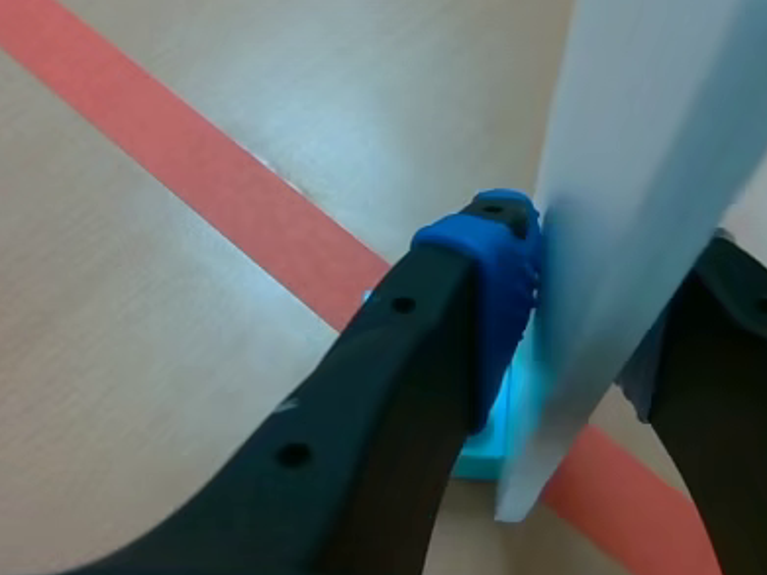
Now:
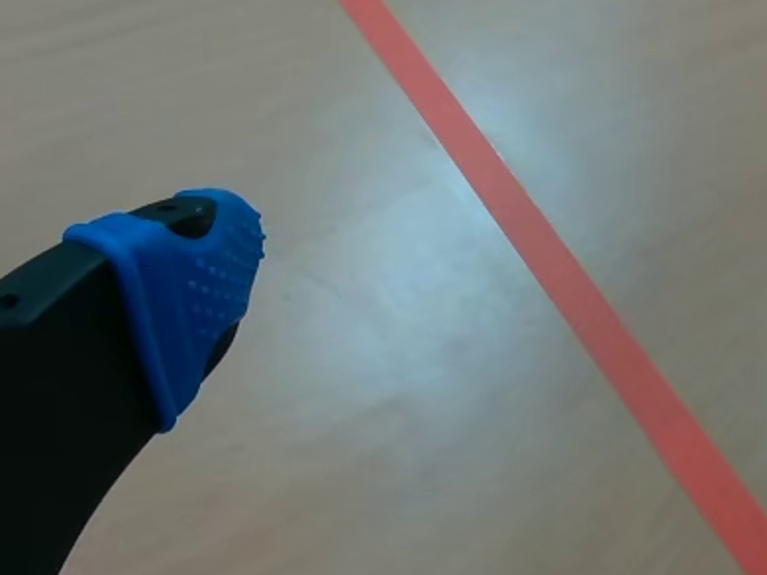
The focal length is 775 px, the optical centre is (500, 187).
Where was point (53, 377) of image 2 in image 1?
on the gripper
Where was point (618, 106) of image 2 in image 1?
[447, 31]
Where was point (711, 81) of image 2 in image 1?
out of view
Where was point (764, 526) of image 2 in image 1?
out of view
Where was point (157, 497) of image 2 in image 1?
out of view
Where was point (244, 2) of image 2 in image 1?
out of view
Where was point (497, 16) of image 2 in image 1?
out of view
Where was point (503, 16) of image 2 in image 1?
out of view
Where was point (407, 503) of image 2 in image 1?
out of view
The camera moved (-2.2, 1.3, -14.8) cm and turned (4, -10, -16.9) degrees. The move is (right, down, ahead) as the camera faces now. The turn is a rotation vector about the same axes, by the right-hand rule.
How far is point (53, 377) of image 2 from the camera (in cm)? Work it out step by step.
In image 1: it moves with the camera, so can't triangulate
Depth by eye ≈ 7.6 cm
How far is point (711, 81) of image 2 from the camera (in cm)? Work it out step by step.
In image 1: out of view, so can't triangulate
Depth by eye ≈ 37.4 cm
